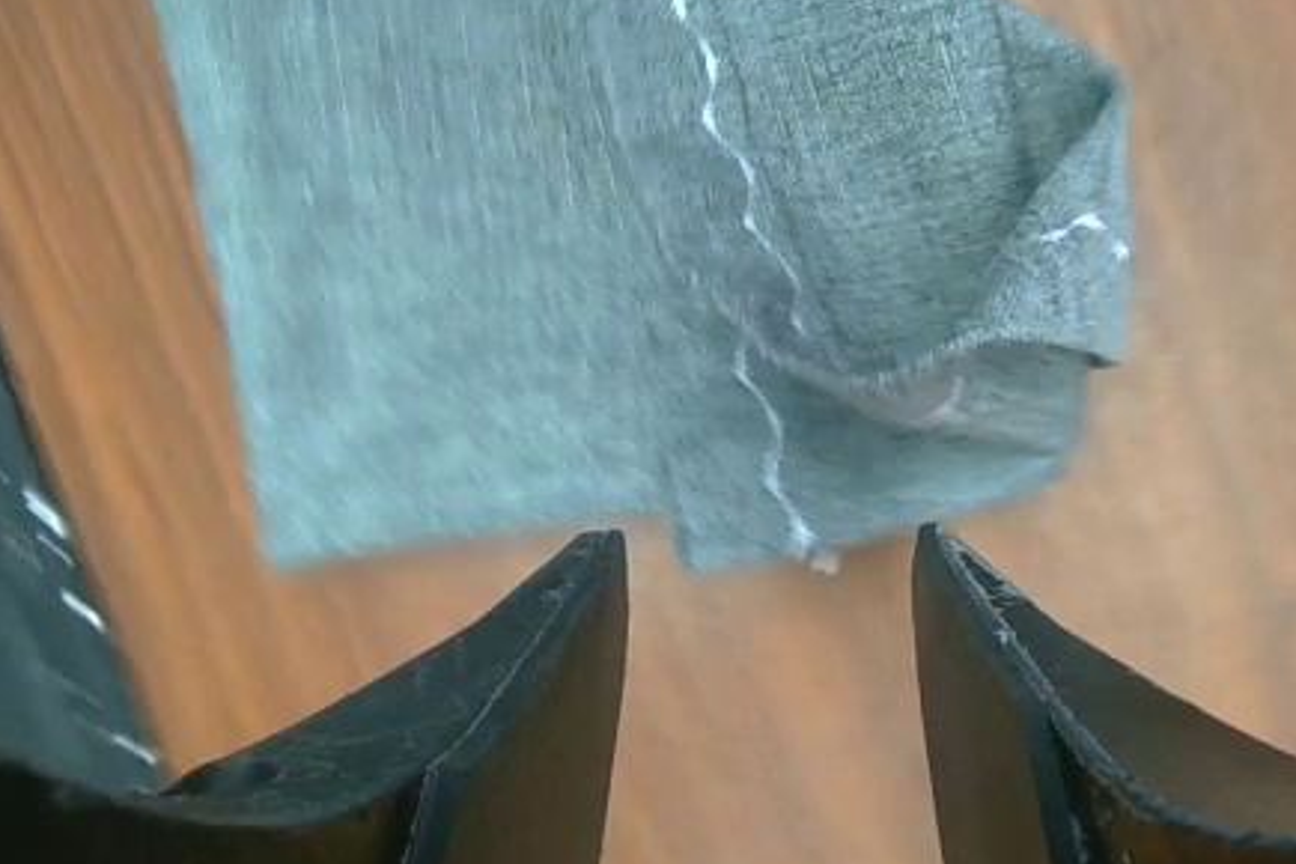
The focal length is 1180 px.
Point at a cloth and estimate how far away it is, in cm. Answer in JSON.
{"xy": [650, 174], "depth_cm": 23.2}
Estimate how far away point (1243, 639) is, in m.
0.242
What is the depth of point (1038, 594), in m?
0.245
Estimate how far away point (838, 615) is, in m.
0.249
